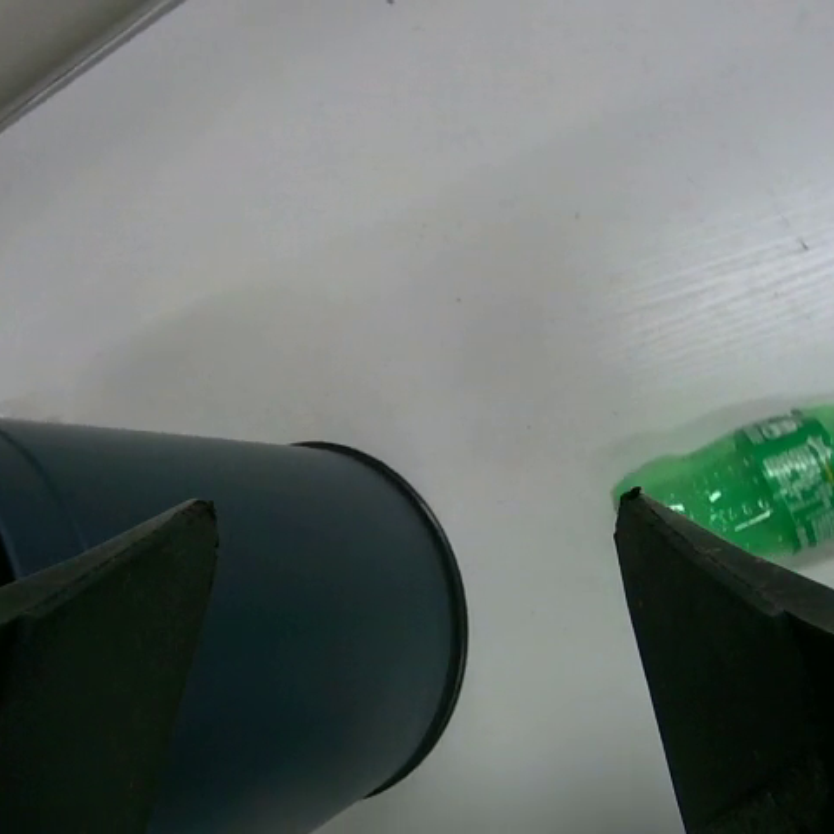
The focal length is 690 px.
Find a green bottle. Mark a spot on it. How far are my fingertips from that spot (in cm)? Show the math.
Where the fingertips would meet: pixel (415, 511), depth ≈ 14.9 cm
Green bottle: pixel (801, 478), depth ≈ 28.9 cm
Forward = object depth - fingertip depth = 28.9 - 14.9 = 14.0 cm
Right of the fingertips ≈ 15.8 cm
Down from the fingertips ≈ 0.5 cm
Total distance = √(forward² + right² + down²) = √(14.0² + 15.8² + 0.5²) = 21.1 cm
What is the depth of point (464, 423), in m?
0.420
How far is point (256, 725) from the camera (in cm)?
24.7
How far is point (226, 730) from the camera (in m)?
0.234
